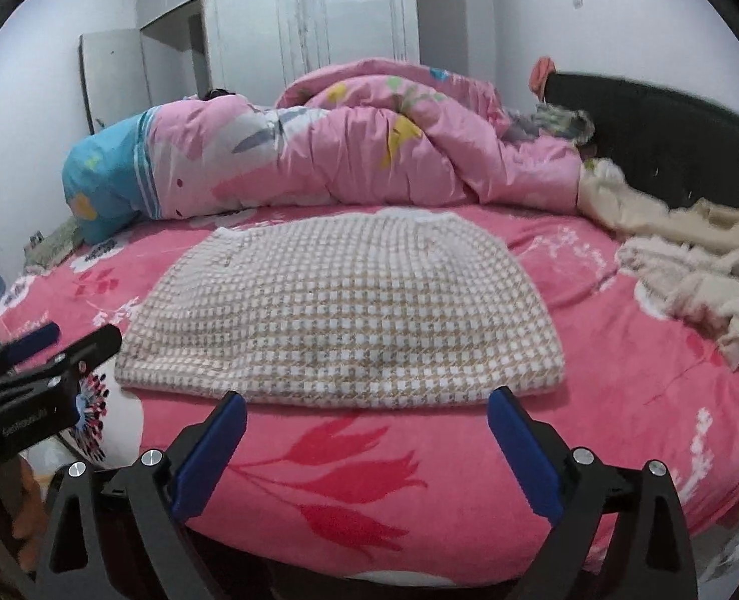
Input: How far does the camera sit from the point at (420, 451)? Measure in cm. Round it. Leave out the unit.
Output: 21
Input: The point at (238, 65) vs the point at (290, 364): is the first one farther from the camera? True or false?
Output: True
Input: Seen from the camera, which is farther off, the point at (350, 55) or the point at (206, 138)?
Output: point at (350, 55)
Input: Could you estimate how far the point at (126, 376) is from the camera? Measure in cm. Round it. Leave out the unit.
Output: 25
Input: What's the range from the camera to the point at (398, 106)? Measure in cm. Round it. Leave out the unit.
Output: 53
